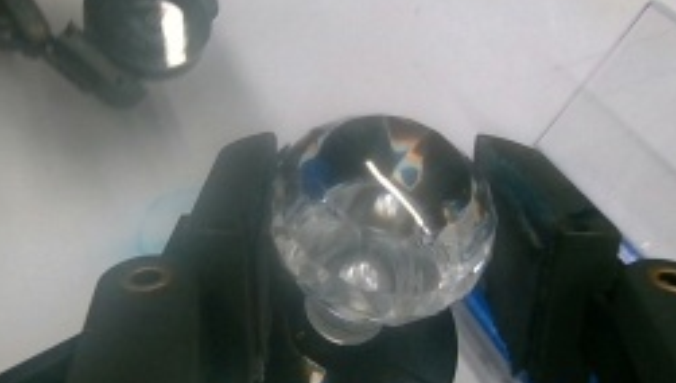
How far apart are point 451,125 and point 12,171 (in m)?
0.222

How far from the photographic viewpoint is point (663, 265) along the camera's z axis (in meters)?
0.075

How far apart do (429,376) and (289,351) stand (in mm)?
27

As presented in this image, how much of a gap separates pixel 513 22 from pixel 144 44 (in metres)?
0.245

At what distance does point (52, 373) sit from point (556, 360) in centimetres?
6.6

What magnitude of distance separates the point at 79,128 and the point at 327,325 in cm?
23.7

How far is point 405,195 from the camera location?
8.3 centimetres

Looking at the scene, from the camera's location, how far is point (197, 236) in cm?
7.7

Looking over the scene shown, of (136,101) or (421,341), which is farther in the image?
(136,101)

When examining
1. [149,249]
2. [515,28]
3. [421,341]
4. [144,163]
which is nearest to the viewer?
[421,341]

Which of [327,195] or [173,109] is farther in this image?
[173,109]

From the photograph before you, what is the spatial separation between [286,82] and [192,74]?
53mm

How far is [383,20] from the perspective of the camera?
14.67 inches

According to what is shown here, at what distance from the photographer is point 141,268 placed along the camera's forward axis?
0.074 metres

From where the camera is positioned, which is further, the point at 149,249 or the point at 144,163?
the point at 144,163

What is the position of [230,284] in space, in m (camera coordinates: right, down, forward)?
(-0.014, 0.012, 0.078)

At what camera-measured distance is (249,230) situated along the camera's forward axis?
0.080m

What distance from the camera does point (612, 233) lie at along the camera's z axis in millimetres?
77

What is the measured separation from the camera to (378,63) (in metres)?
0.345

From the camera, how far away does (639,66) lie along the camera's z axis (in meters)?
0.252

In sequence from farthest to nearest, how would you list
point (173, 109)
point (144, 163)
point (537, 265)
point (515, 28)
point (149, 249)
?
1. point (515, 28)
2. point (173, 109)
3. point (144, 163)
4. point (149, 249)
5. point (537, 265)

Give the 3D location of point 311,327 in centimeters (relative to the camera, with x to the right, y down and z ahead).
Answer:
(-0.5, 2.4, 10.3)

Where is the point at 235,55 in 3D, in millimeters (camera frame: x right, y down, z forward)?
(-60, -80, 337)
